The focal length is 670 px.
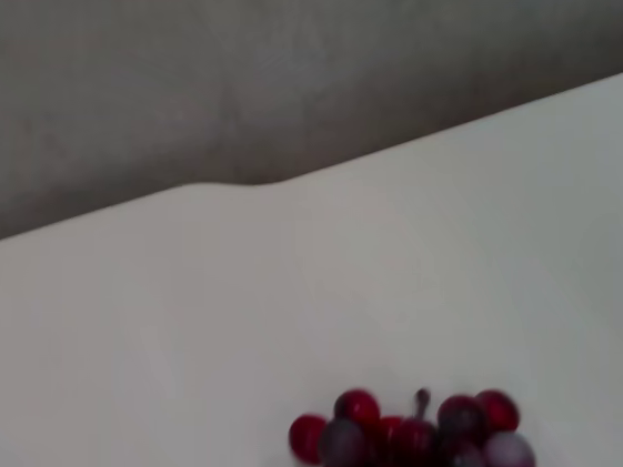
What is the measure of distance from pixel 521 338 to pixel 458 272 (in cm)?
4.6

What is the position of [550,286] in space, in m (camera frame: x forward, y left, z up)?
(0.318, -0.112, -0.025)

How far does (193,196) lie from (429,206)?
0.129m

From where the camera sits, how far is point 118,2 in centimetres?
32.9

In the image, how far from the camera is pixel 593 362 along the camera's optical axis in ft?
0.949

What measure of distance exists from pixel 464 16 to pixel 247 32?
129 mm

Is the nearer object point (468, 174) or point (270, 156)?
point (468, 174)

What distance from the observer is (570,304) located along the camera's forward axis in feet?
1.019

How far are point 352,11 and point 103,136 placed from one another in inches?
5.95

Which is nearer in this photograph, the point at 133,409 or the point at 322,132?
the point at 133,409

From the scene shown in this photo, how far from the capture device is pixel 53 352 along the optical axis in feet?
1.043

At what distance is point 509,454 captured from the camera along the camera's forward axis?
228 mm

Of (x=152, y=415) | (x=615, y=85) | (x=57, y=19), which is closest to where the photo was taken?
(x=152, y=415)

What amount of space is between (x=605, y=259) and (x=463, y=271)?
67 millimetres

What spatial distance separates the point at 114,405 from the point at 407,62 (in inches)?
9.87

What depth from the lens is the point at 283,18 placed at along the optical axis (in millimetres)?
361

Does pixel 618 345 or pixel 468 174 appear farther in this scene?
pixel 468 174

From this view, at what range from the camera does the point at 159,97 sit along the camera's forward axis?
1.205ft

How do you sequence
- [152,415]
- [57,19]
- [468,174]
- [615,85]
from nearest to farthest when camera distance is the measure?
[152,415], [57,19], [468,174], [615,85]

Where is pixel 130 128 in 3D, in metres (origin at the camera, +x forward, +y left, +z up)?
(0.374, 0.099, 0.058)

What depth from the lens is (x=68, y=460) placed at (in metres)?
0.279

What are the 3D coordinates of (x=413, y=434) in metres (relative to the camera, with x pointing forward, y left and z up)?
(0.229, -0.035, -0.068)

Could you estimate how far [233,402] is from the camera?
0.291 metres
